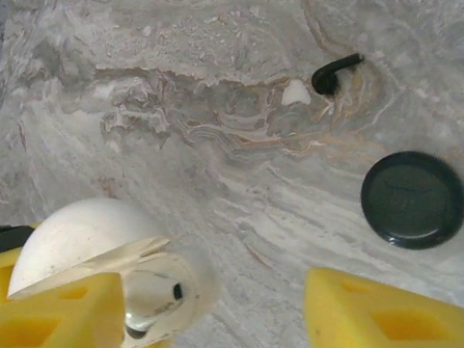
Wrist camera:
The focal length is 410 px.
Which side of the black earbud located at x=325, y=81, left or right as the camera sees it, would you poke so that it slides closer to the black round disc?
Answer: left
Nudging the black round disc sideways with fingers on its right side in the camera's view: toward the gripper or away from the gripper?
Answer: toward the gripper
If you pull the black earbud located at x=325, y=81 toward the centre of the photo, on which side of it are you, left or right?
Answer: left
